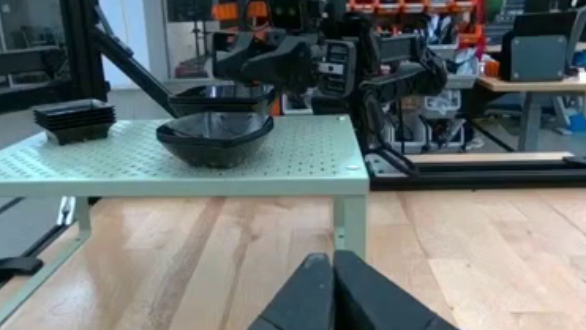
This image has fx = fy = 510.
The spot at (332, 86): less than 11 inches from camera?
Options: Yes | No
No
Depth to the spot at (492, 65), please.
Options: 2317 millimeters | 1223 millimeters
2317 millimeters
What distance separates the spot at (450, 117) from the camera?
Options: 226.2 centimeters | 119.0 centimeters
226.2 centimeters
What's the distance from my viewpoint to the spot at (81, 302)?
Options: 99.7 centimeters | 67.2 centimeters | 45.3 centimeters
45.3 centimeters
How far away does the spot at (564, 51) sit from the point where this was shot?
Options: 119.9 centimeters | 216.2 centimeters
216.2 centimeters
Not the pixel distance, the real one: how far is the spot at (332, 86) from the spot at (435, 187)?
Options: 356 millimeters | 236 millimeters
236 millimeters
